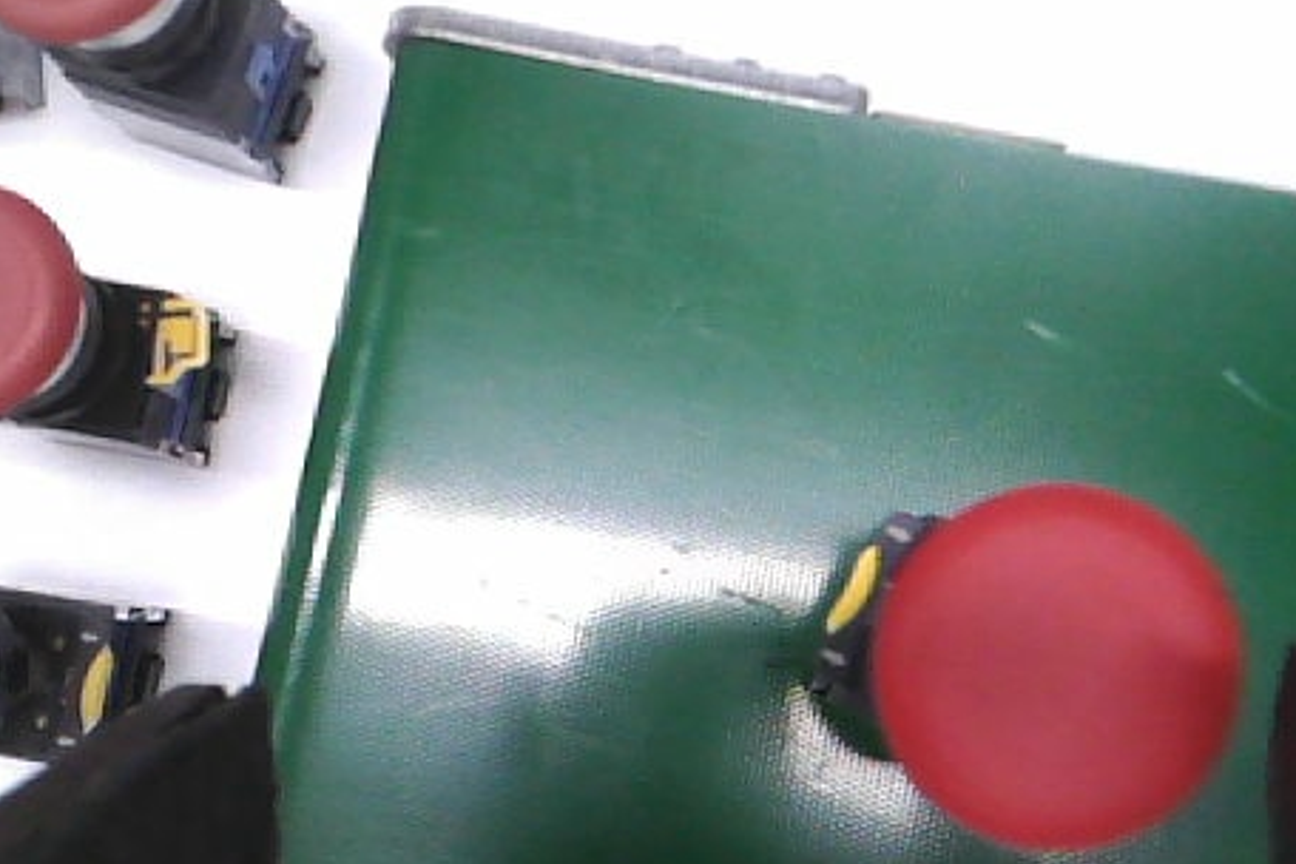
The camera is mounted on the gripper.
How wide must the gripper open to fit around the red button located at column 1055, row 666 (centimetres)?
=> 4.1
